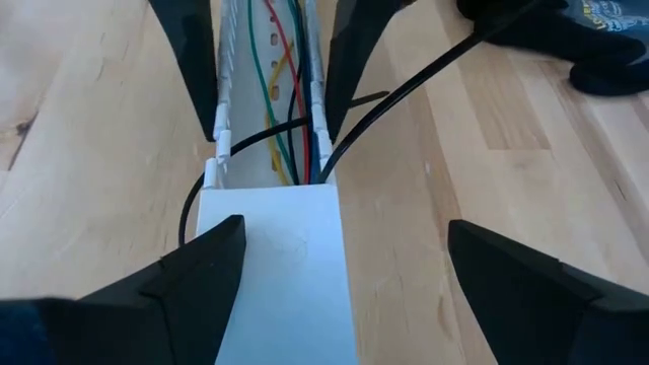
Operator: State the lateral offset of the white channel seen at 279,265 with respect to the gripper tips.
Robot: Roughly 0.022 m to the left.
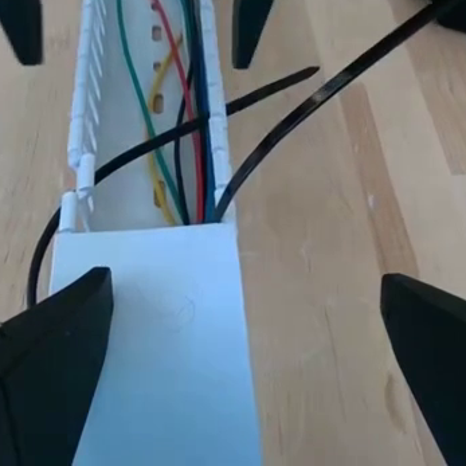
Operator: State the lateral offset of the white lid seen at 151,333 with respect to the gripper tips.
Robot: Roughly 0.024 m to the left.
